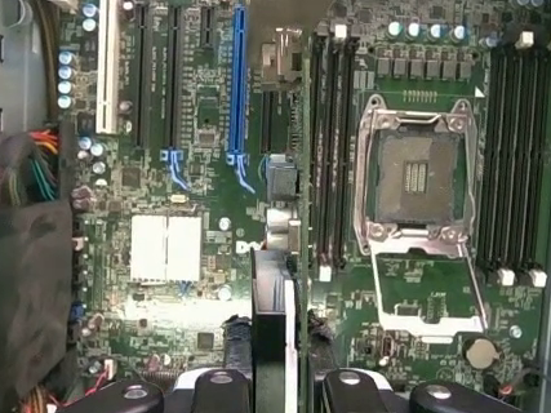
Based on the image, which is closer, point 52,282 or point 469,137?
point 52,282

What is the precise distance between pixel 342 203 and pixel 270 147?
58mm

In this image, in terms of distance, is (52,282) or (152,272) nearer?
(52,282)

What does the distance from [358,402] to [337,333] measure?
9.74 inches

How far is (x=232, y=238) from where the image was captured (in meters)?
0.329

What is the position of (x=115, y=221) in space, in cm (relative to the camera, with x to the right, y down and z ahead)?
(-10.3, 0.9, 32.4)

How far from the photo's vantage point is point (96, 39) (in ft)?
1.011

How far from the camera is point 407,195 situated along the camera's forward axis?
0.330 m

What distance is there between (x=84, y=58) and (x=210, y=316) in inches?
7.26

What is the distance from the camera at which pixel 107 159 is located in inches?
12.53

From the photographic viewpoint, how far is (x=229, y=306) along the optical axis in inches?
13.18

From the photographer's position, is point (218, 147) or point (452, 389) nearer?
point (452, 389)

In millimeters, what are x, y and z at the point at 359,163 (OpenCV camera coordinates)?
(53, -28, 327)

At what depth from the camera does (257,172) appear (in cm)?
32.4

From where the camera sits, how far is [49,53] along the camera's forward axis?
30.3 centimetres

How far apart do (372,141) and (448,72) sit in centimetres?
6.3

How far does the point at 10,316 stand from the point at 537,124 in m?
0.321

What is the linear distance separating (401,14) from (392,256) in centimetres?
15.4

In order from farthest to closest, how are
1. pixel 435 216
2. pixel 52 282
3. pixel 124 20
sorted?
1. pixel 435 216
2. pixel 124 20
3. pixel 52 282

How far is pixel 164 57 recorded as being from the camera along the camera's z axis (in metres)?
0.313

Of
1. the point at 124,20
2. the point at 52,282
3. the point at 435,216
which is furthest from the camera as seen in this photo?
the point at 435,216

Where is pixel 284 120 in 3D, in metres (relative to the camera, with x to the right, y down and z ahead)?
(0.006, -0.055, 0.321)

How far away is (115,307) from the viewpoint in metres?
0.331
